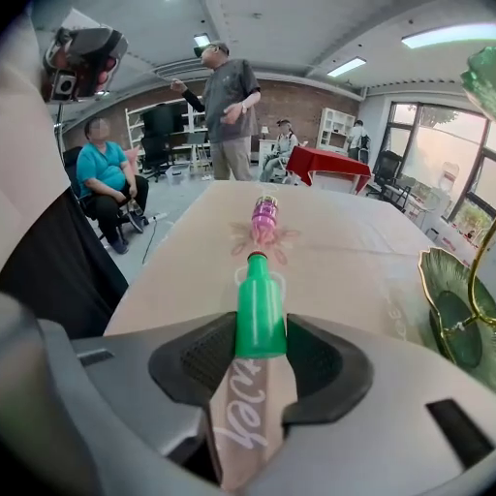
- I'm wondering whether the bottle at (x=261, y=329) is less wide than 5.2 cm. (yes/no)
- yes
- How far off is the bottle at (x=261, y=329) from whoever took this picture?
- 8.8 cm
